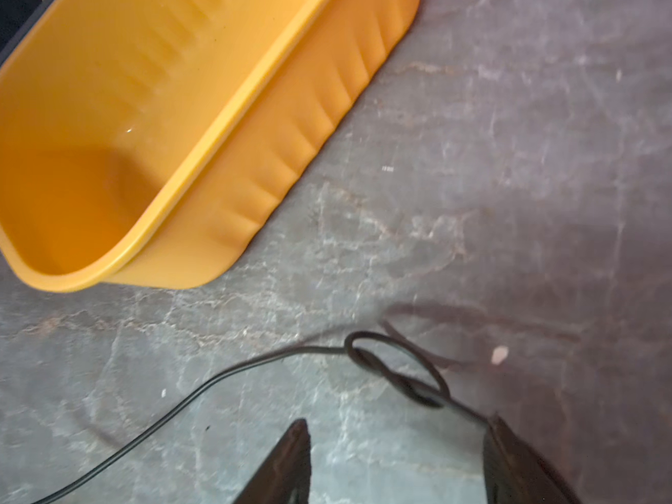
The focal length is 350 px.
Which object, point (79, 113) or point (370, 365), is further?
point (79, 113)

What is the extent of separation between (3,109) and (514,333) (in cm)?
28.4

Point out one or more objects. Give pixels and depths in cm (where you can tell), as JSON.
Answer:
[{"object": "cable", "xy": [320, 348]}, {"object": "knot", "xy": [394, 377], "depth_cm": 14.9}]

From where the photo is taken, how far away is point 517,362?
12.9 centimetres

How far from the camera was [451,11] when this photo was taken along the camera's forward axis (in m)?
0.183

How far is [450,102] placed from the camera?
17.0cm

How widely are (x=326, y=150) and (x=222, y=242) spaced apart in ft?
0.235

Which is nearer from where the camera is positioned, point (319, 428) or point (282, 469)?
point (282, 469)

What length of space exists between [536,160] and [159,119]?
0.240 metres

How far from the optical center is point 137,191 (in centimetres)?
24.5

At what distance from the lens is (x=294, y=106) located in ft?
0.513

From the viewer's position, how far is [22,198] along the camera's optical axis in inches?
7.83

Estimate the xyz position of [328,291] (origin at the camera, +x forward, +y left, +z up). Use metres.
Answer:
(0.173, 0.002, -0.018)

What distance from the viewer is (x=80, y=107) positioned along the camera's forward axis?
24.0 centimetres

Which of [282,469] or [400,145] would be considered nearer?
[282,469]

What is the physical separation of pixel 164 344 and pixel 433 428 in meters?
0.151

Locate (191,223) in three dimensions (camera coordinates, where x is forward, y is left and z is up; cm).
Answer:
(15.3, 5.7, 1.1)

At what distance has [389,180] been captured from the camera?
0.174m
